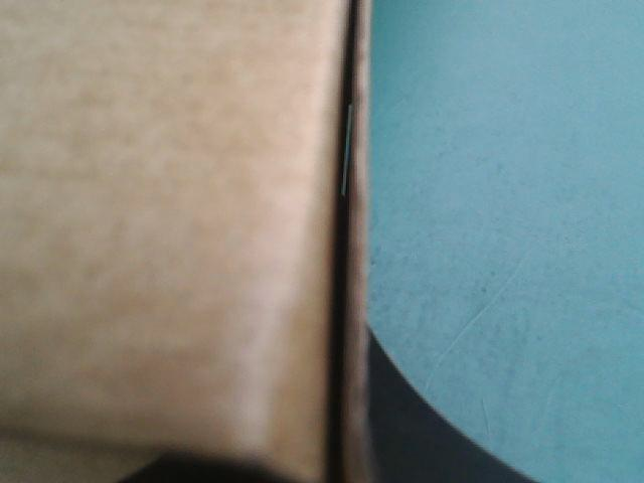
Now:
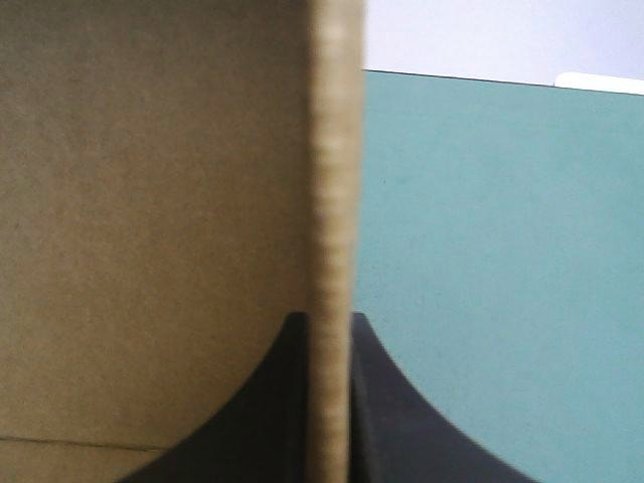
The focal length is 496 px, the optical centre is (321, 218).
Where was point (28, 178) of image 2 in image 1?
out of view
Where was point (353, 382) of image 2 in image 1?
on the gripper
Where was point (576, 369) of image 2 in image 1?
out of view
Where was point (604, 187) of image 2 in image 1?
out of view
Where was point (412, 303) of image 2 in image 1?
out of view
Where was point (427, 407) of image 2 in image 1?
on the gripper
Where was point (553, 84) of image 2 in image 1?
out of view
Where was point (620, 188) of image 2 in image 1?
out of view
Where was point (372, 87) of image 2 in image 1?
out of view
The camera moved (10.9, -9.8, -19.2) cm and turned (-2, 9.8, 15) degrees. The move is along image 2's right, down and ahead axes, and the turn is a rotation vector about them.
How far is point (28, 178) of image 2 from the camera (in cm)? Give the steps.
Same point in image 1: out of view, so can't triangulate
Depth by eye ~ 18.2 cm
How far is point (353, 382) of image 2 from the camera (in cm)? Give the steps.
Same point in image 1: it moves with the camera, so can't triangulate
Depth by eye ~ 8.8 cm
